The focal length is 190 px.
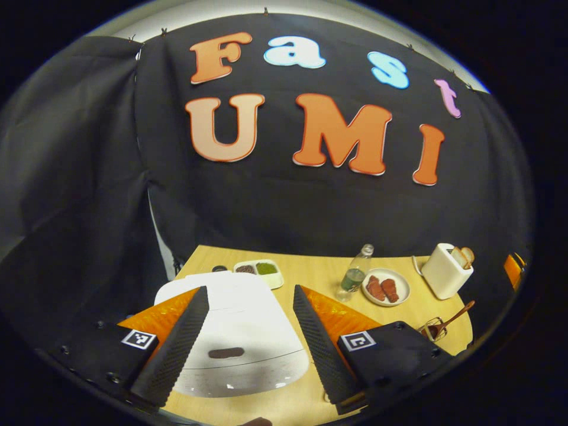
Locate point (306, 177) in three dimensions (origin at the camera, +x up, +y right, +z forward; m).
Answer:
(0.144, 0.084, 0.661)

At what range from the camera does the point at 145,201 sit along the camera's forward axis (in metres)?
0.78

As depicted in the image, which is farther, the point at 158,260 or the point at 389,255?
the point at 158,260

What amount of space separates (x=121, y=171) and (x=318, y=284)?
3.120 ft

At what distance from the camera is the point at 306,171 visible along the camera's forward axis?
0.65m

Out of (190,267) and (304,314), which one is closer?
(304,314)

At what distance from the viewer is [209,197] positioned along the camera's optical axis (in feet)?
2.52

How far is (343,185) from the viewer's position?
2.148 feet

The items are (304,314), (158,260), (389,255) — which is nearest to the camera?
(304,314)

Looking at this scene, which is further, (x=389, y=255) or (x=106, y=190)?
(x=389, y=255)

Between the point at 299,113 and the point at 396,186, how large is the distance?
0.45m

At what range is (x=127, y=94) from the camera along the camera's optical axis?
1.549ft

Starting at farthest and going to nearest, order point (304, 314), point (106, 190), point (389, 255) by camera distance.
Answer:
point (389, 255), point (106, 190), point (304, 314)

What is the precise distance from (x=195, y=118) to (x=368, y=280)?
96.4cm

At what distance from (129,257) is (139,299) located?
0.33 m

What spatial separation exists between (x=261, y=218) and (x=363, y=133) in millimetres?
543

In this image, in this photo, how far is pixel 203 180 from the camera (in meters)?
0.74

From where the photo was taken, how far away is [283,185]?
68.7 cm

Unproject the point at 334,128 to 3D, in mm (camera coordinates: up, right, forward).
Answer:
(320, 182, 568)

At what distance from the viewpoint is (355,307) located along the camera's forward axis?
0.49m

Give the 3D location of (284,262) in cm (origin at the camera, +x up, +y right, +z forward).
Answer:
(-21.7, 0.7, 70.3)

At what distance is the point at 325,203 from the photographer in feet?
2.27

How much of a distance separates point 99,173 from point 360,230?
1.07 metres
